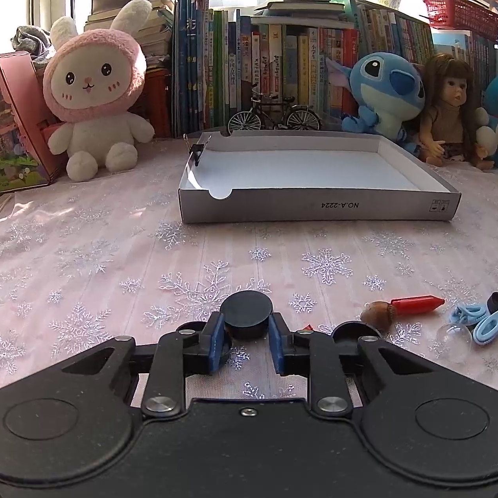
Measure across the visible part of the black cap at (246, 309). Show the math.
Real size ~ 3.0 cm
Edges: (246, 290), (246, 340)
Apparent size = 340 - 290 = 50 px
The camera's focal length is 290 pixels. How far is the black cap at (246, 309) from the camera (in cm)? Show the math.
Distance = focal length * real size / apparent size = 290 * 3.0 / 50 = 17.4 cm
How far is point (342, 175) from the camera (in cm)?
36.6
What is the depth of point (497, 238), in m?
0.255
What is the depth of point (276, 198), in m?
0.258
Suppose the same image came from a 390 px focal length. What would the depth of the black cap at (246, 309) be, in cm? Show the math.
Distance = focal length * real size / apparent size = 390 * 3.0 / 50 = 23.4 cm
